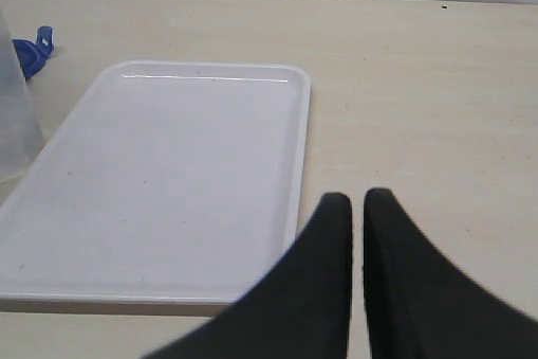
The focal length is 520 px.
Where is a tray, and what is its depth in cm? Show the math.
Position in the image: (161, 197)
Opposite edges: (22, 179), (300, 185)
Size in pixels = sqrt((300 - 22)**2 + (185 - 179)**2) = 278 px
True size ~ 20.7 cm
Depth = focal length * true size / size in pixels = 520 * 20.7 / 278 = 38.7 cm
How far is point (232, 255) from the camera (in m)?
0.344
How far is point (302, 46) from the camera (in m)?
0.583
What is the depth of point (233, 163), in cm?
41.7
